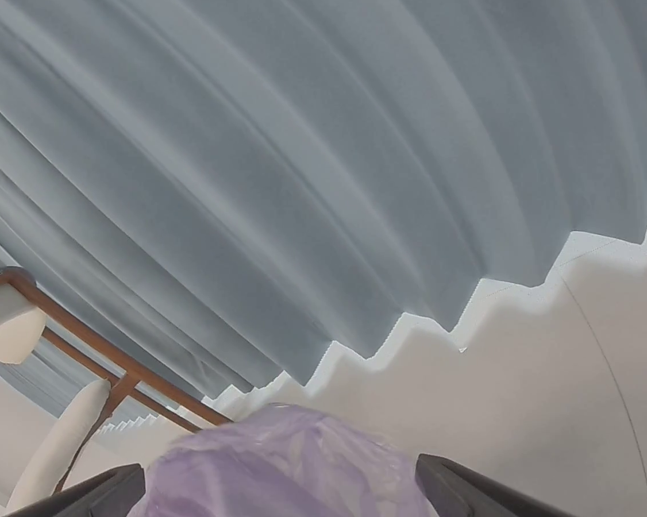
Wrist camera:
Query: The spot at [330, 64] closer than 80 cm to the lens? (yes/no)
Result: yes
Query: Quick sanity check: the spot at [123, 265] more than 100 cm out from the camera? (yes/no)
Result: no
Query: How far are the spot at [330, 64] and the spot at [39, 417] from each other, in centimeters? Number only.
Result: 385.2
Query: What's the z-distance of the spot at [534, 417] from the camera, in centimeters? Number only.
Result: 34.8
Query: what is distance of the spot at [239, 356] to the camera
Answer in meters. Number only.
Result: 0.755
